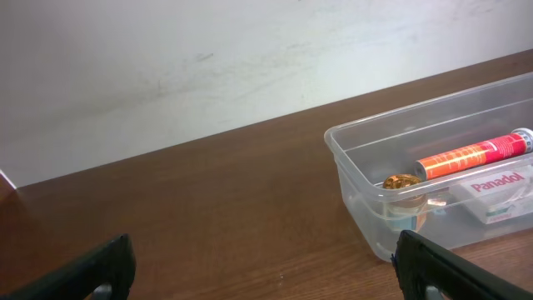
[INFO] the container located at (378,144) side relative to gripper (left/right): right
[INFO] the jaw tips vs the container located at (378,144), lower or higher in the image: lower
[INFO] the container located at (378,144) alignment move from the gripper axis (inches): 5.4 to the right and 2.6 down
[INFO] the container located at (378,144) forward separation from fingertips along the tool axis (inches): 9.0
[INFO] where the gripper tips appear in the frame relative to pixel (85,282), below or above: above
